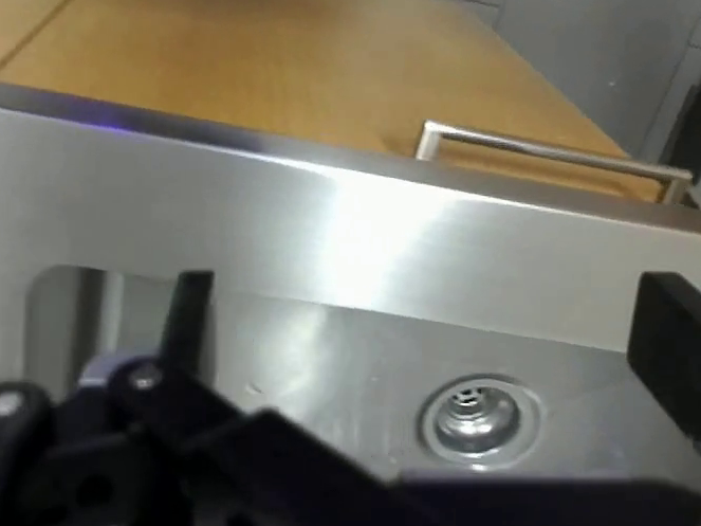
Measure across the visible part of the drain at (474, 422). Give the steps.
Real size: about 12.1 cm
Edge pixels: (419, 422), (538, 422)
Apparent size = 538 - 419 = 119 px
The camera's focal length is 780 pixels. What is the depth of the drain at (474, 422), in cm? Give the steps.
Distance = focal length * real size / apparent size = 780 * 12.1 / 119 = 79.3 cm
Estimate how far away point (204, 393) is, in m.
0.11
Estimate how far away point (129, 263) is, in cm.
38.5
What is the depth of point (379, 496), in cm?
8.4
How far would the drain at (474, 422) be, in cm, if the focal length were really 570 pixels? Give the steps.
Distance = focal length * real size / apparent size = 570 * 12.1 / 119 = 58.0 cm
